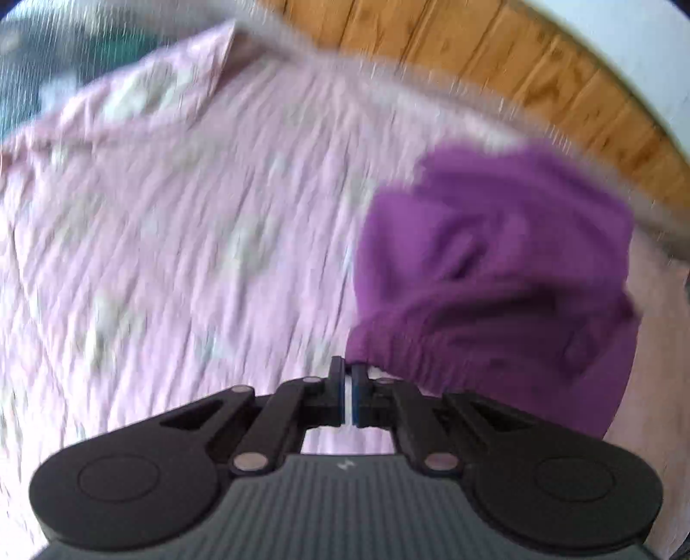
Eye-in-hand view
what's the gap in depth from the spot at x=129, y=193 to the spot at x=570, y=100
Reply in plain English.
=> The distance from the camera to the spot at x=570, y=100 exceeds that to the spot at x=129, y=193 by 12.7 centimeters.
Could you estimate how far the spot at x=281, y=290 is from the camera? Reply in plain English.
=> From where the picture was taken, the spot at x=281, y=290 is about 23.9 centimeters away.
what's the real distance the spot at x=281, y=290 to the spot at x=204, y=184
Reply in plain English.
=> The direct distance between the spot at x=281, y=290 and the spot at x=204, y=184 works out to 12.3 centimeters.
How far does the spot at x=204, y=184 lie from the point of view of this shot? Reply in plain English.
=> Measured from the camera, the spot at x=204, y=184 is 25.7 centimeters away.
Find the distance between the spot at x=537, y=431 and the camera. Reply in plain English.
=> The depth of the spot at x=537, y=431 is 6.3 centimeters.
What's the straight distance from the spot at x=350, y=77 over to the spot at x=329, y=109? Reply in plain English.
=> In the real scene, the spot at x=350, y=77 and the spot at x=329, y=109 are separated by 8.9 centimeters, point to point.
